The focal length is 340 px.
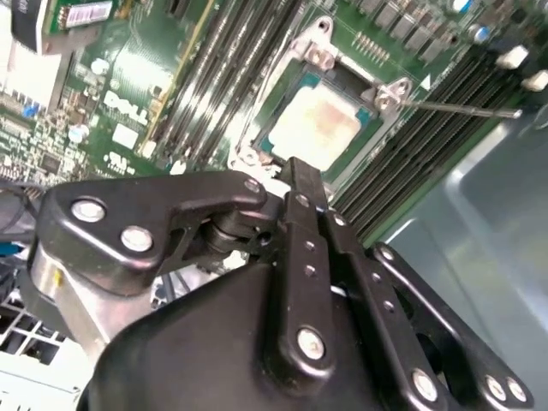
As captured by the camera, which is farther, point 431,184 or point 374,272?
point 431,184

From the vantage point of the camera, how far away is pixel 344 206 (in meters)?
0.233

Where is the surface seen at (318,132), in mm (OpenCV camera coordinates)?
(27, -41, 197)

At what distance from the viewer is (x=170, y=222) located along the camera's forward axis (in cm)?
8.1

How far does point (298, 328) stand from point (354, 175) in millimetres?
170

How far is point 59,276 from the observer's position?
2.72 inches

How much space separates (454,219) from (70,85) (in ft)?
0.776

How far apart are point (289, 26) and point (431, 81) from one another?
8.4 centimetres

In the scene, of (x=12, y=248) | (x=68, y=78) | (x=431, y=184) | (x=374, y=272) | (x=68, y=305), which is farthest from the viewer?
(x=12, y=248)

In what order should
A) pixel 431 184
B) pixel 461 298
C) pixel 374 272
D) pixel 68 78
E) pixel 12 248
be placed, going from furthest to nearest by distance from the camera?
pixel 12 248 > pixel 431 184 > pixel 68 78 > pixel 461 298 > pixel 374 272

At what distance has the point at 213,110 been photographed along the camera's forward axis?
0.646 ft

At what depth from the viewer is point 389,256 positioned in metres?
0.119

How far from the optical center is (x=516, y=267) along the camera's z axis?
0.156m

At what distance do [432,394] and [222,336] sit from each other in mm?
42

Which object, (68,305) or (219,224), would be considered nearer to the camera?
(68,305)

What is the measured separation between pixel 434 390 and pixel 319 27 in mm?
167

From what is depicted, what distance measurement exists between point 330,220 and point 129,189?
0.070 meters

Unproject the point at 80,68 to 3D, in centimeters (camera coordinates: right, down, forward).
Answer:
(-10.8, -7.6, 18.8)

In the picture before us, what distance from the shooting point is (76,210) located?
0.219 ft

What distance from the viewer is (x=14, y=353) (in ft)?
0.705

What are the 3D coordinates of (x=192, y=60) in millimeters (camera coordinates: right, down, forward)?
(-44, -78, 183)

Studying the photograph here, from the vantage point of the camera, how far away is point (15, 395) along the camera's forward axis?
227 mm
